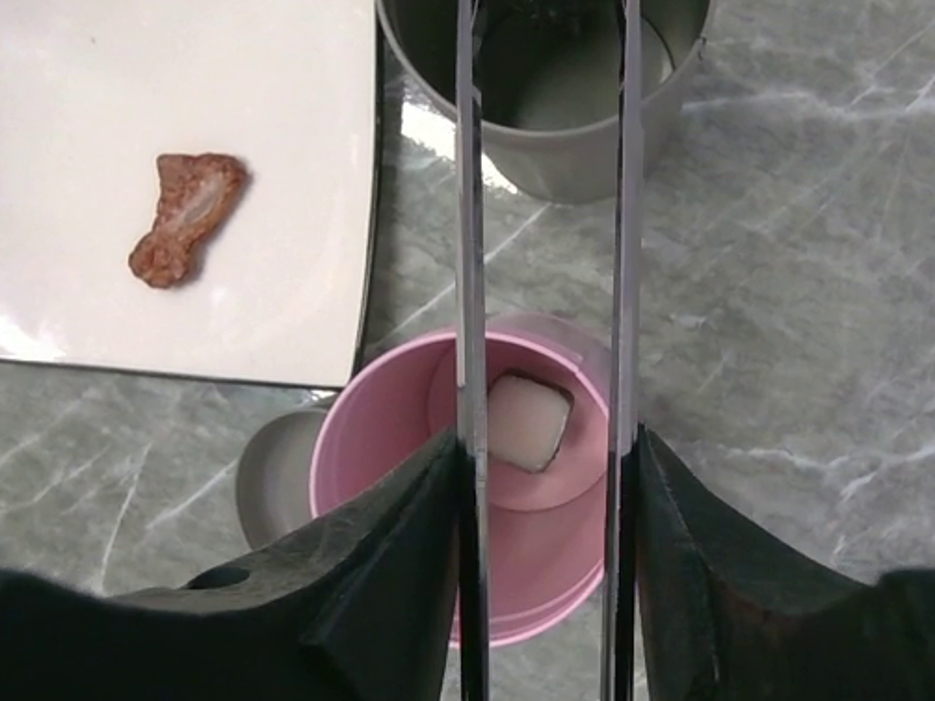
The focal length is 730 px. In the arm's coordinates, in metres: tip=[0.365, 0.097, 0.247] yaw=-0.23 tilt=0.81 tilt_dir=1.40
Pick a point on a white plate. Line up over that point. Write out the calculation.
White plate: pixel (119, 58)
Going straight down, the gripper lands at: (597, 360)
Offset right in the picture ≈ -0.248 m
Offset up in the picture ≈ 0.157 m
Picture right, in the arm's axes = (cos(yaw), sin(yaw)) = (cos(-0.23), sin(-0.23)) = (0.974, -0.228)
Picture up, in the arm's axes = (-sin(yaw), cos(yaw)) = (0.228, 0.974)
Move = offset right · picture right + offset up · picture up = -0.248 · (0.974, -0.228) + 0.157 · (0.228, 0.974) = (-0.206, 0.209) m
Target = tip + move = (0.365, 0.097) + (-0.206, 0.209) = (0.159, 0.306) m
Length of the move = √((-0.206)² + 0.209²) = 0.293 m
Lined up before the move (within 0.02 m)? 0.293 ≥ 0.02, so no
